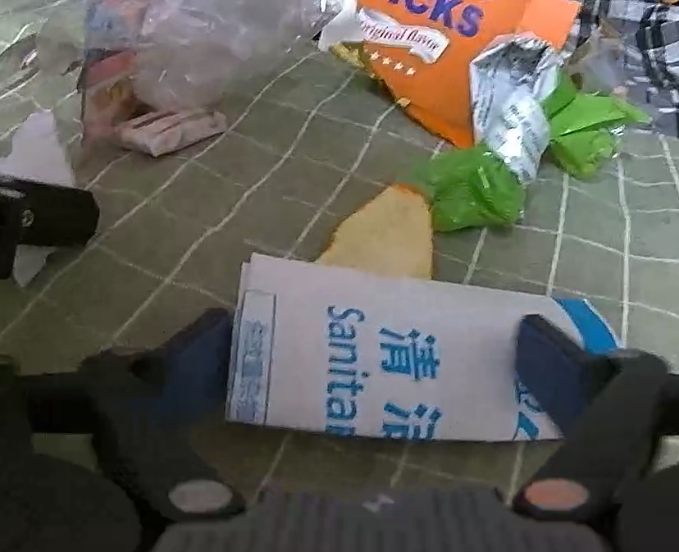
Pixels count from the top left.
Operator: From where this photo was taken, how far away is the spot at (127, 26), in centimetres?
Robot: 20.6 centimetres
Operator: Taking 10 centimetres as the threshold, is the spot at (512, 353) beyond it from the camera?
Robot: yes
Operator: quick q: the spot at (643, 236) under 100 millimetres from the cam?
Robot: no
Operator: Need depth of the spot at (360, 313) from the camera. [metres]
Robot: 0.168 metres
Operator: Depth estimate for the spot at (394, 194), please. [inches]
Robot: 8.2 inches
